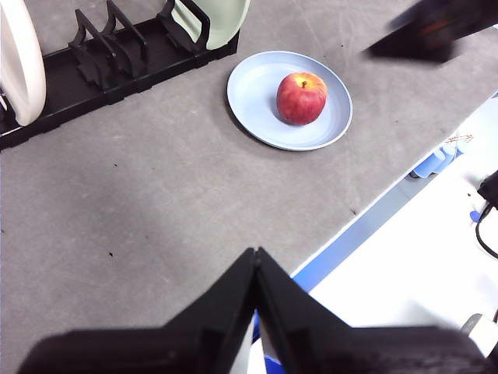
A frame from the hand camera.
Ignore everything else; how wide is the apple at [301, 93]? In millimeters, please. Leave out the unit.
72
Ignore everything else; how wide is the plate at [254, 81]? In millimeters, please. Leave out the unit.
197
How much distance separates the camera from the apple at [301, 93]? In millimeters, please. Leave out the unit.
504
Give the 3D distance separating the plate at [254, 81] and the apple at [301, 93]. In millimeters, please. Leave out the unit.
100
